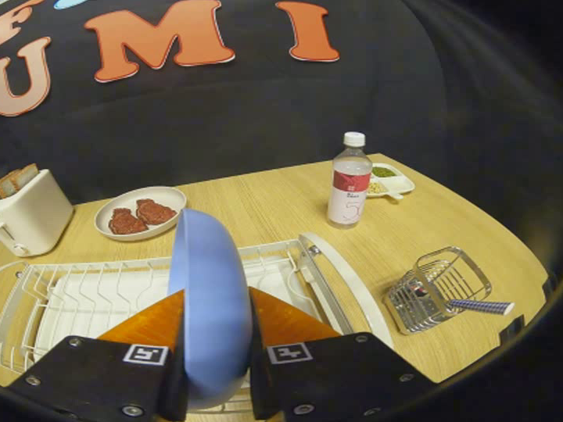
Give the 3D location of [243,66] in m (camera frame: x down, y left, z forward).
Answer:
(-0.388, 0.064, 0.507)

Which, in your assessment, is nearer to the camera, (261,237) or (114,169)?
(261,237)

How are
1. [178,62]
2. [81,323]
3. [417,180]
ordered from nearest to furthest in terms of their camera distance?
1. [81,323]
2. [178,62]
3. [417,180]

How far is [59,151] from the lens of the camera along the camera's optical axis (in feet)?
1.46

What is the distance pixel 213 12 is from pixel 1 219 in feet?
2.18

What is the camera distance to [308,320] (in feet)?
0.35

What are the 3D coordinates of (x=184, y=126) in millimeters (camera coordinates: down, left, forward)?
(-231, 219, 544)

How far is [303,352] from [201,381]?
1.61 inches

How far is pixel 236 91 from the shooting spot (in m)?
0.54

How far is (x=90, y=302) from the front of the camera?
9.97 inches

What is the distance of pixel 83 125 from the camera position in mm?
443

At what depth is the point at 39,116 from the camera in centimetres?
37.2

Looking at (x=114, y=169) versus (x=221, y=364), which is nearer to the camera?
(x=221, y=364)

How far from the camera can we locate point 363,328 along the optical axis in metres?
0.27

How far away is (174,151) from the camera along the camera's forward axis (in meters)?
0.57

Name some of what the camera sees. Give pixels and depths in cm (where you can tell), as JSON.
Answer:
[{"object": "small wire basket", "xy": [435, 287]}, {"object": "white wire dish rack", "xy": [78, 298]}, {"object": "water bottle", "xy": [349, 181]}, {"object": "small divided dish", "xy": [390, 180], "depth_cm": 53.7}, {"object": "wooden table", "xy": [267, 201], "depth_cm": 51.3}, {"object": "white toaster", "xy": [25, 216], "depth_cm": 27.2}]

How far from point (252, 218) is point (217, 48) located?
0.44m

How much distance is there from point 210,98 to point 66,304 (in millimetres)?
559
